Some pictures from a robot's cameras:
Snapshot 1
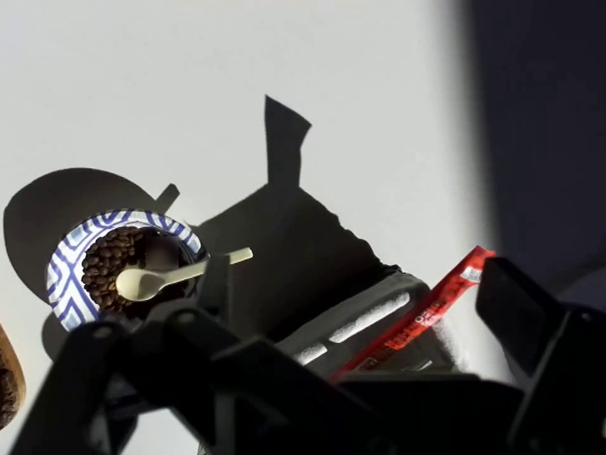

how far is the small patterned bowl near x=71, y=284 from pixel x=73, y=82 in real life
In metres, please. Estimated: 0.179 meters.
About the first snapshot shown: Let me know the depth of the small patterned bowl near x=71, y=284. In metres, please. That's 0.411 meters.
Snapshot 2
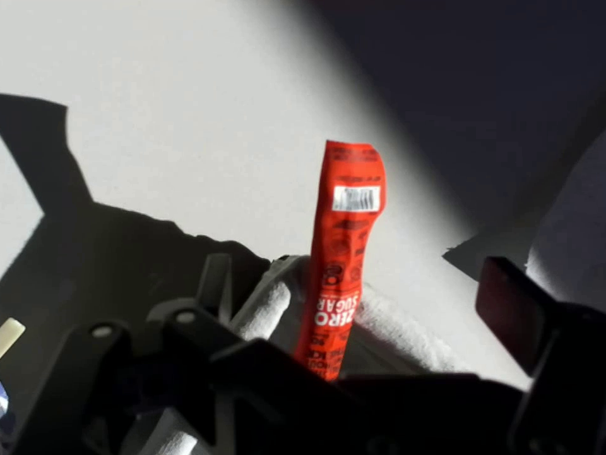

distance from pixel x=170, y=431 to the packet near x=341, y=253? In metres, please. Close to 0.119 meters.
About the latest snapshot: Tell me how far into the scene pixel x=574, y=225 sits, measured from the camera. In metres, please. Around 0.360 meters.
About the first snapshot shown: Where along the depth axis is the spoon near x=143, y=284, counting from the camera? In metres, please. Looks like 0.437 meters.
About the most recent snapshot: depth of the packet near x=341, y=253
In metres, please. Around 0.206 meters.
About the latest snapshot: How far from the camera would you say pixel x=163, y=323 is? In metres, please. Around 0.112 meters.
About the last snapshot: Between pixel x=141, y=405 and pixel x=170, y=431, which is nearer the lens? Pixel x=141, y=405 is closer.
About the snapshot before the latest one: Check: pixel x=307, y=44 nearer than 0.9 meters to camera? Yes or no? yes
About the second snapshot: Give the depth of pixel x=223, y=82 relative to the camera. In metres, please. 0.292 meters or so.
